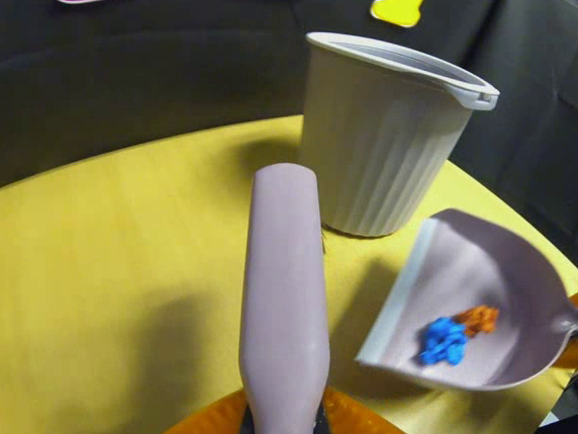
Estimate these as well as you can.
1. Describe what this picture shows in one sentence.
A pale lilac handled tool is held over a yellow tabletop, near a ribbed whitish bin and a dustpan with crumpled blue and orange pieces in it.
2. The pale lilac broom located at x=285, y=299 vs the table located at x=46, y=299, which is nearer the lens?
Should be the pale lilac broom.
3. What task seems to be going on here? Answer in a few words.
Sweeping up and discarding trash
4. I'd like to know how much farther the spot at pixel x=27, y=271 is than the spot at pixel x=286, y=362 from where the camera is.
by 16.5 centimetres
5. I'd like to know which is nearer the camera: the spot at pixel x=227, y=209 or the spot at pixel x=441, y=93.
The spot at pixel x=441, y=93 is closer to the camera.
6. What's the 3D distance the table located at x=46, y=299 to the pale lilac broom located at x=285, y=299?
They're about 28.1 centimetres apart.
